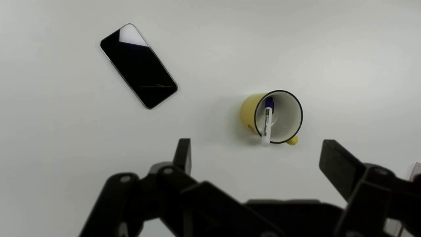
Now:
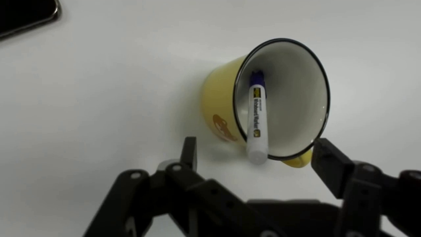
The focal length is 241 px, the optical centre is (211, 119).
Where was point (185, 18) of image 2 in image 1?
[230, 76]
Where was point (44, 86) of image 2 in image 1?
[175, 118]
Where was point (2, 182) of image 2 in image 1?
[164, 158]
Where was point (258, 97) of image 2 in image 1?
[267, 115]
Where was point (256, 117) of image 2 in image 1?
[265, 126]
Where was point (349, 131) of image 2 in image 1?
[334, 121]
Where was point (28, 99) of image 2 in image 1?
[169, 124]
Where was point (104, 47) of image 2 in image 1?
[196, 98]
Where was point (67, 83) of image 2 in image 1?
[183, 116]
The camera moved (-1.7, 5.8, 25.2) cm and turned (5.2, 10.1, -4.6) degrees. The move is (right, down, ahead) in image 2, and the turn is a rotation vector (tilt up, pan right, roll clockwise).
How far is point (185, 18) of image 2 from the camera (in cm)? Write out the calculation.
In image 1: (230, 76)
Lens distortion: small
Corrected for the turn = (230, 76) rotated by (-5.2, -10.1, 4.6) degrees = (190, 98)
Parallax in y = 98 - 18 = 80 px
Pixels from centre = 98 - 119 = -21 px
Depth = (focal length * move down - pixels from centre * move ahead) / parallax = (241 * 5.8 - (-21) * 25.2) / 80 = (1397.8 - (-529.2)) / 80 = 1927 / 80 = 24.1 cm
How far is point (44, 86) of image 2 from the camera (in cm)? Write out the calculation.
In image 1: (175, 118)
Lens distortion: small
Corrected for the turn = (175, 118) rotated by (-5.2, -10.1, 4.6) degrees = (129, 136)
Parallax in x = 129 - 44 = 85 px
Pixels from centre = 129 - 211 = -82 px
Depth = (focal length * move right - pixels from centre * move ahead) / parallax = (241 * (-1.7) - (-82) * 25.2) / 85 = (-409.7 - (-2066.4)) / 85 = 1656.7 / 85 = 19.5 cm
